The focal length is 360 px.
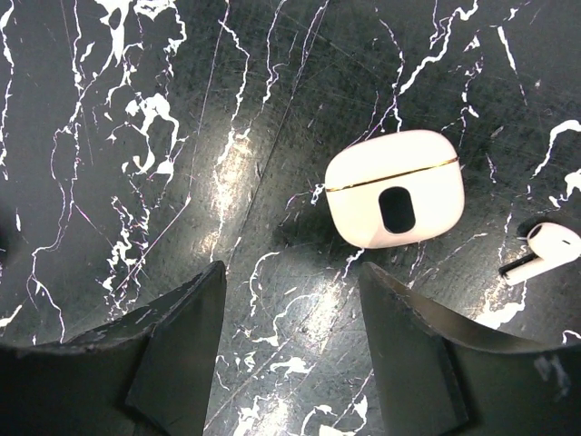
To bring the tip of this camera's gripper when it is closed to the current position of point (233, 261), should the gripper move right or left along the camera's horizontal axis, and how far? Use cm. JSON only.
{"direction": "left", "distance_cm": 3.0}

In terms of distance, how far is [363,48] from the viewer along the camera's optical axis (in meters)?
0.149

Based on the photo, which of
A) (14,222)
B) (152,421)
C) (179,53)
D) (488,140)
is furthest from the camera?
(14,222)

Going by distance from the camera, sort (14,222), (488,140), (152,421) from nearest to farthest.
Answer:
(152,421) → (488,140) → (14,222)

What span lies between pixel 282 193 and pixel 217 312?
0.066 metres

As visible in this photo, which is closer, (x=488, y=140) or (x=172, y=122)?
(x=488, y=140)

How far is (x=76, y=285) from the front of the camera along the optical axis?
213 millimetres

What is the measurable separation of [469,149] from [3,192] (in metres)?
0.255

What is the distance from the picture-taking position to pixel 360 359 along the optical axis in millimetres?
183

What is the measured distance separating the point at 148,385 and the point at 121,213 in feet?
0.470

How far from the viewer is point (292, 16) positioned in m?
0.153

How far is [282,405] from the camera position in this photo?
0.200m

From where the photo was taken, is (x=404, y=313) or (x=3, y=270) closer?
(x=404, y=313)

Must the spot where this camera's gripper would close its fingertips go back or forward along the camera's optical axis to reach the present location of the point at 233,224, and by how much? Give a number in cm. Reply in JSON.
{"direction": "forward", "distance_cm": 3.2}

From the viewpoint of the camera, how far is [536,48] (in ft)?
0.446

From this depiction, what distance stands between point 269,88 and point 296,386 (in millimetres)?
156

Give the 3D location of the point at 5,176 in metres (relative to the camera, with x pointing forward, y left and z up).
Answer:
(0.206, 0.169, 0.027)

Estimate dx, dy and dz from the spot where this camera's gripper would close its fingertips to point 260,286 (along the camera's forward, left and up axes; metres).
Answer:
(0.037, 0.016, -0.014)

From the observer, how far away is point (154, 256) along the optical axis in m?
0.196

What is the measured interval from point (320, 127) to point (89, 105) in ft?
0.401

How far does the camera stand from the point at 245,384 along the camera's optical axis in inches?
7.96

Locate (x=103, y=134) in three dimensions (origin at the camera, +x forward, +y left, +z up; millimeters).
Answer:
(186, 101, 46)

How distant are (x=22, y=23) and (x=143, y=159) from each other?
0.306 ft

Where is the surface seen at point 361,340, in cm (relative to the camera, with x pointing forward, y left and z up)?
(18.0, -3.4, -6.0)

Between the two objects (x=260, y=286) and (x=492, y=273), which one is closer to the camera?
(x=492, y=273)

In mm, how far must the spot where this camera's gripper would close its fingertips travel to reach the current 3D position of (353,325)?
55

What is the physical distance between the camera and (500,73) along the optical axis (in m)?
0.140
